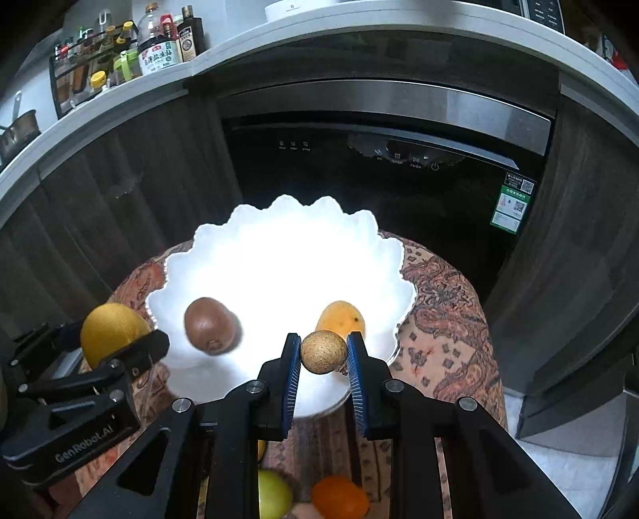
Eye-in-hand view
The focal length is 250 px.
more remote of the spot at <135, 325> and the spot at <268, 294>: The spot at <268, 294>
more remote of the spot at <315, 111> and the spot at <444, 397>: The spot at <315, 111>
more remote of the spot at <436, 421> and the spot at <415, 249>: The spot at <415, 249>
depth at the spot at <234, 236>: 0.32 m
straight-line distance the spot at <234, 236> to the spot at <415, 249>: 0.26 m
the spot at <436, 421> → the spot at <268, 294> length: 0.26 m
